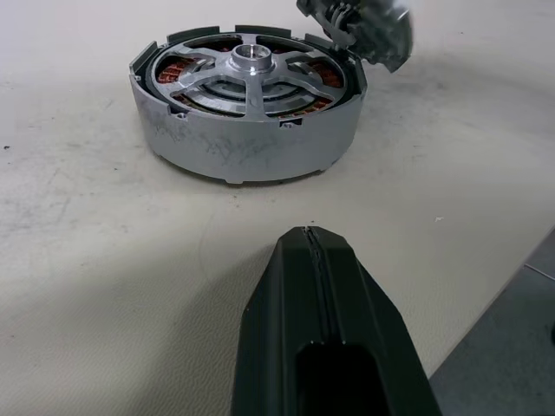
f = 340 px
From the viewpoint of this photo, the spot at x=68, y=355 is 81 mm away.
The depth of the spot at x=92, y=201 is 117 mm.
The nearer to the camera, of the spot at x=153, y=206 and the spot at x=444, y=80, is the spot at x=153, y=206.
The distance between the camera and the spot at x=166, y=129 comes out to 109 mm.
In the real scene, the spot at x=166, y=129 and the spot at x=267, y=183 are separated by 40 mm, point to point.
